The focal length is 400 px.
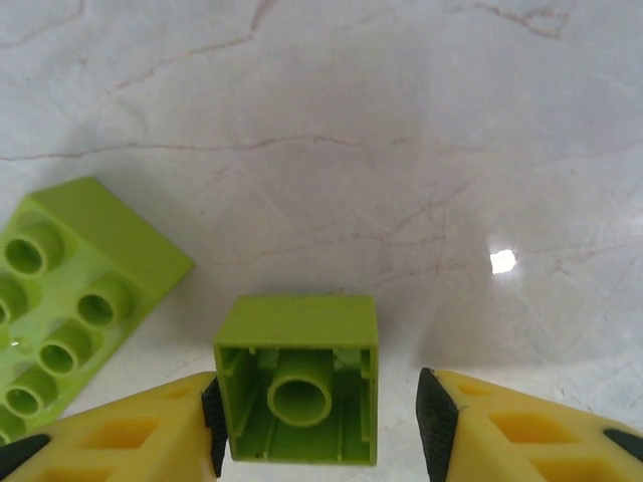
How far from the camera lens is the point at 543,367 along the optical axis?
0.10 m

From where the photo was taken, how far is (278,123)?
0.271 feet

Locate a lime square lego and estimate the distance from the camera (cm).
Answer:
[297,390], 8.8 cm

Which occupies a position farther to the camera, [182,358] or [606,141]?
[182,358]

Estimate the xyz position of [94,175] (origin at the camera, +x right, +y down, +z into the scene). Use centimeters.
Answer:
(-5.1, -1.5, 9.0)

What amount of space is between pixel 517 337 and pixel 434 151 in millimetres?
50

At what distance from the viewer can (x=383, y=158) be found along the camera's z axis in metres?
0.08

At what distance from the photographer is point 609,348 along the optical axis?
9.4cm

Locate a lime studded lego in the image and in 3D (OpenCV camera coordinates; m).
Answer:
(69,310), at (-0.051, 0.014, 0.080)

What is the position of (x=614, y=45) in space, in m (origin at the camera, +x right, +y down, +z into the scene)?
(0.055, -0.037, 0.073)

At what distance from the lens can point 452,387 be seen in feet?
0.26

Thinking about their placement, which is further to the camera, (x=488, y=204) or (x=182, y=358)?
(x=182, y=358)

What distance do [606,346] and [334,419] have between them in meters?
0.07

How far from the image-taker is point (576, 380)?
98 millimetres

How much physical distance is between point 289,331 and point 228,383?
1.7 centimetres

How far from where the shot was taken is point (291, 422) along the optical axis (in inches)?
3.29

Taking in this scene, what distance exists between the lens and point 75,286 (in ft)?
0.26

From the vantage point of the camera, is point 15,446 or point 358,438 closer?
point 15,446
